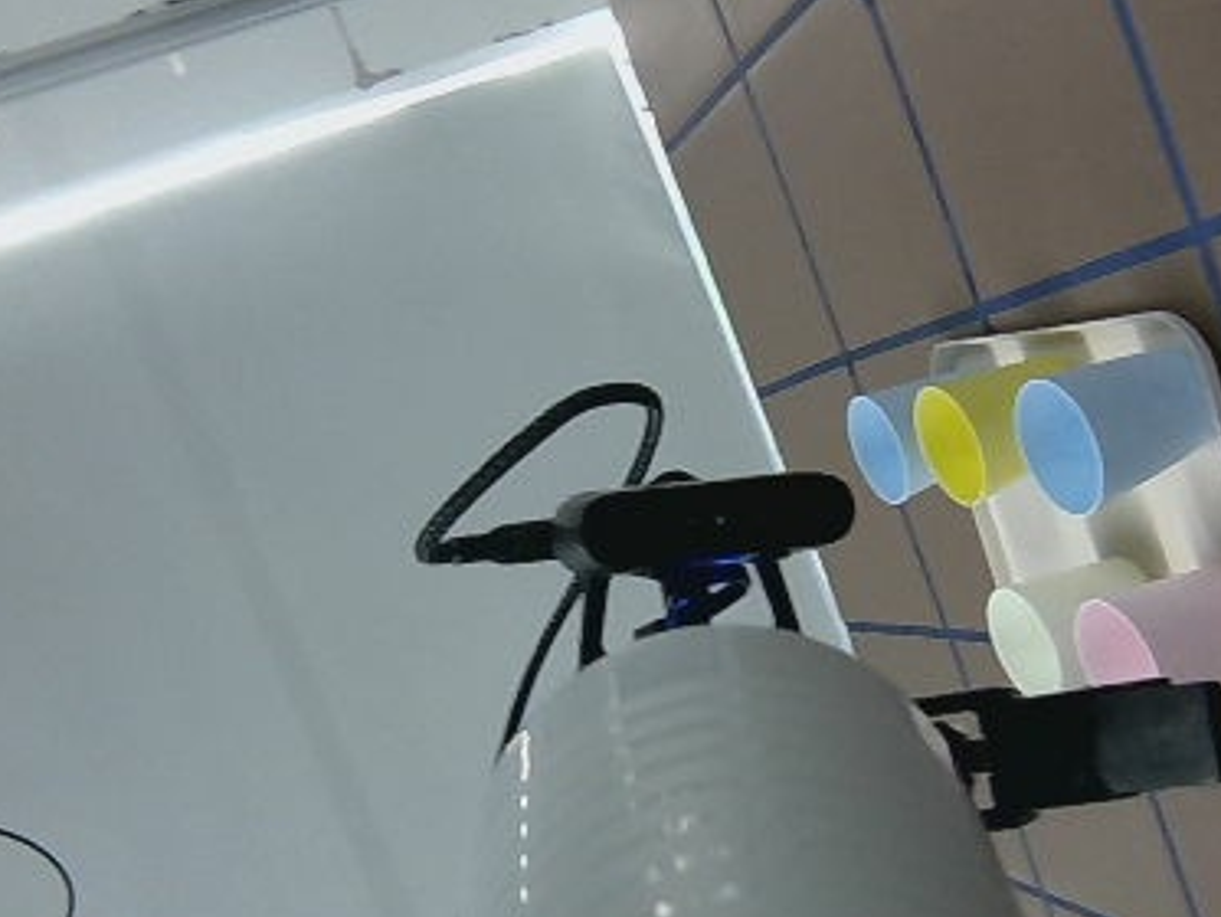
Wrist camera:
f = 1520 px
[request] The light-blue cup located at (1101, 424): how wide?
[reply] ~6.6cm.
